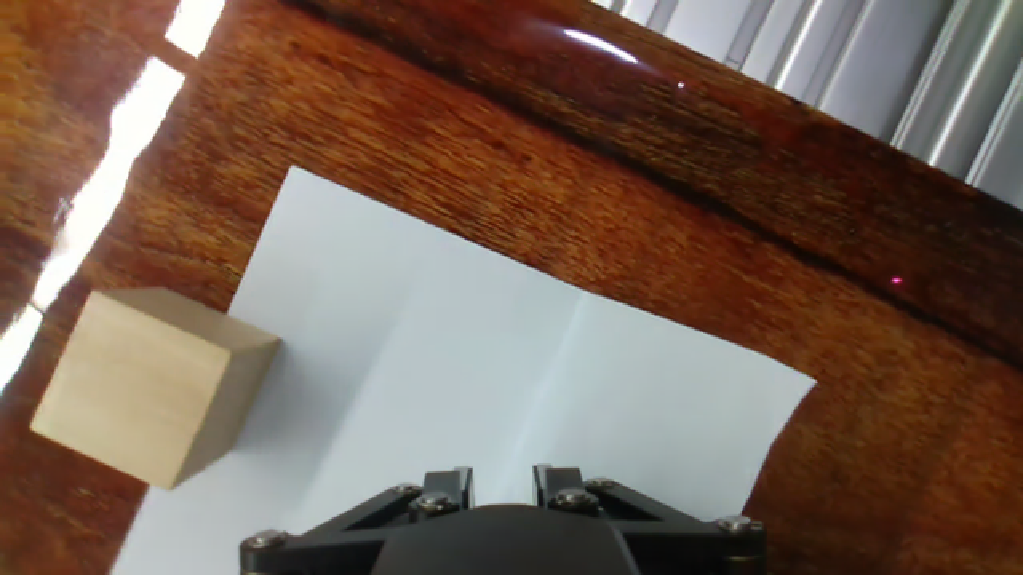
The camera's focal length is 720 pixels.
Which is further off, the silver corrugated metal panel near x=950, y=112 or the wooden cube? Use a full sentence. Seen from the camera, of the silver corrugated metal panel near x=950, y=112 and the wooden cube the further one is the silver corrugated metal panel.
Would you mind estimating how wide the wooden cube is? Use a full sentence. The real width of the wooden cube is roughly 3.1 inches.
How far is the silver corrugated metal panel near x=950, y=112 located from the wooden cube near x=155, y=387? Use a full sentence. The direct distance between the silver corrugated metal panel near x=950, y=112 and the wooden cube near x=155, y=387 works out to 14.4 inches.
